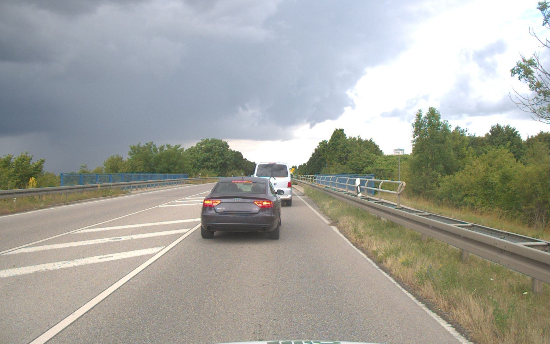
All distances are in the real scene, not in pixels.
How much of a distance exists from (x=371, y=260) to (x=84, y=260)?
16.5ft

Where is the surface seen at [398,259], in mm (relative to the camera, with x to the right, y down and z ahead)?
(1953, 1403, 7575)

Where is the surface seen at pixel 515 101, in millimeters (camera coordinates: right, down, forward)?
(6105, -1656, 11949)

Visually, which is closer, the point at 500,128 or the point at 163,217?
the point at 163,217

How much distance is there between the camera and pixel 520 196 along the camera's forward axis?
50.6ft

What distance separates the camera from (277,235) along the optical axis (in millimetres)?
10563

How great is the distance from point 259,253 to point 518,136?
79.3 meters

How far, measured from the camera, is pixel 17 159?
1042 inches

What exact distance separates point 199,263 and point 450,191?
15.3m

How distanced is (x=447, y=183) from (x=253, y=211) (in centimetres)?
1296

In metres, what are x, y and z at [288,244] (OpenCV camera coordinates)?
(0.19, 1.55, 9.94)

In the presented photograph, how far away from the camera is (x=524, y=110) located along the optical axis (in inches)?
455

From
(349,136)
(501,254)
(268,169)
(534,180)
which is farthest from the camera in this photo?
(349,136)

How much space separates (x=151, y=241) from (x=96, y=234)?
76.0 inches

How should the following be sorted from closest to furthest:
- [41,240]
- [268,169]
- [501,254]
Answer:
[501,254] → [41,240] → [268,169]

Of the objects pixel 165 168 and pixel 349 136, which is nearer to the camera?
pixel 165 168

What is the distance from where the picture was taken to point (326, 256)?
28.4 ft

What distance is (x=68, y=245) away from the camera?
956 centimetres

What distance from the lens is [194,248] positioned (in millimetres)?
9371

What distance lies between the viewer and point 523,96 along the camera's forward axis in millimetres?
11956

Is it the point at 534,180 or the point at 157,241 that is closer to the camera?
the point at 157,241

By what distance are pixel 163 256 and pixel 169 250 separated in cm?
54

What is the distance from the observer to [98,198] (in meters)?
24.6
